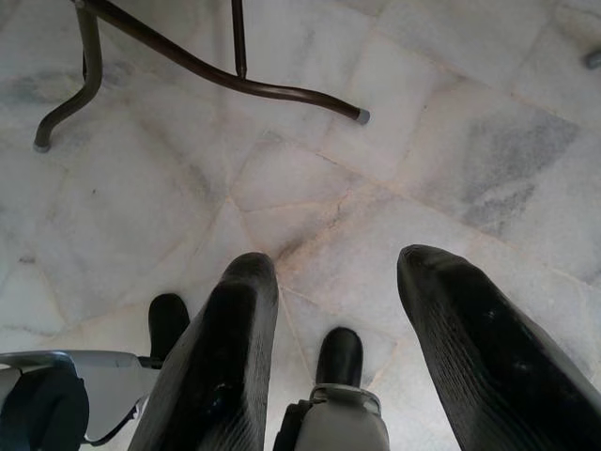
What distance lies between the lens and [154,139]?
739 millimetres

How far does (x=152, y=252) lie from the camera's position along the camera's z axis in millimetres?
704

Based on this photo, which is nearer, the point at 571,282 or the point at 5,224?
the point at 571,282

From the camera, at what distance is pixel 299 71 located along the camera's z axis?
0.731 m

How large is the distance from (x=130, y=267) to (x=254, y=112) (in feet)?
1.230

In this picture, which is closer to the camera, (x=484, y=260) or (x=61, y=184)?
(x=484, y=260)

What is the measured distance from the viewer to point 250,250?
684mm

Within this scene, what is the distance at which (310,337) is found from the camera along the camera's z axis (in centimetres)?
64.6

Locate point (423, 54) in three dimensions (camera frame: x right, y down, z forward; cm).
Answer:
(23.0, -31.9, 71.4)

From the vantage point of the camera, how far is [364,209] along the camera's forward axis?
0.674 metres

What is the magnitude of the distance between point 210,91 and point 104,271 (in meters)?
0.399

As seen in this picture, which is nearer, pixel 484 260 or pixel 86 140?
pixel 484 260

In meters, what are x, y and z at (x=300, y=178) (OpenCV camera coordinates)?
(-0.001, -0.083, 0.696)

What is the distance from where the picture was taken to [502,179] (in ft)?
2.175

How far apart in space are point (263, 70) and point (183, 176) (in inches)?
10.14

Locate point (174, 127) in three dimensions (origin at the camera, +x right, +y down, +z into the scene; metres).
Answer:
(-0.250, -0.188, 0.740)

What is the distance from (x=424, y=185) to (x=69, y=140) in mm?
700

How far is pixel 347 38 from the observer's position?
0.733 meters

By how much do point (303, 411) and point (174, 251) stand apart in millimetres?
467

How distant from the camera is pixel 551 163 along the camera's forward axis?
662 millimetres

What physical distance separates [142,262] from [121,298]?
0.245 feet
